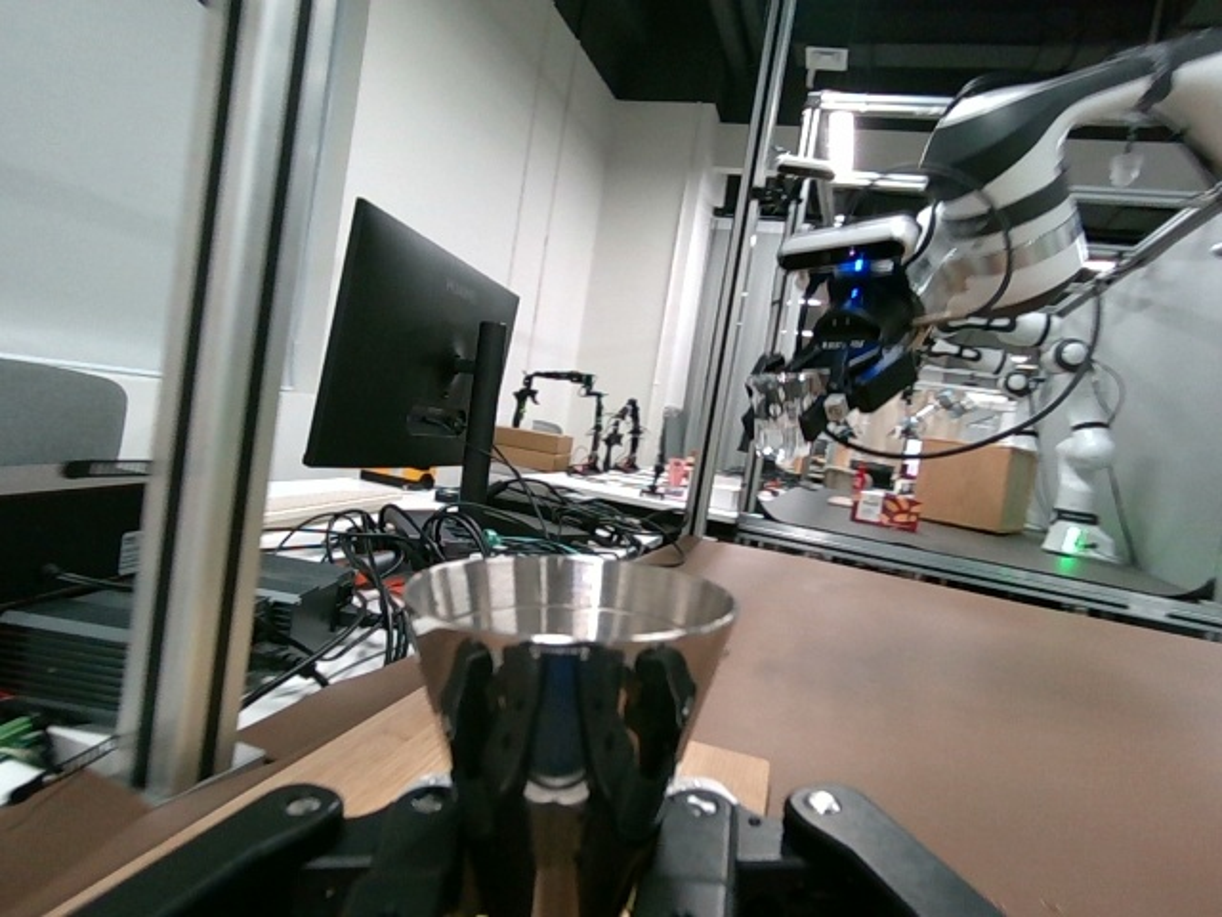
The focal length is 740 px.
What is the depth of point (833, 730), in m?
0.586
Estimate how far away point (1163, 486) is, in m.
2.244
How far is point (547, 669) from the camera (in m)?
0.094
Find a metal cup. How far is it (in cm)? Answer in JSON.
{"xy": [566, 667], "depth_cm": 9.5}
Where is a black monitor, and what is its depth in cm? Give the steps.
Location: (417, 344)
Edges: (397, 465), (440, 249)
Span in the image = √((440 − 397)² + (465 − 249)²) = 220 px
Real span ≈ 30.6 cm
Depth = focal length × real span / span in the image = 740 × 30.6 / 220 = 102.9 cm
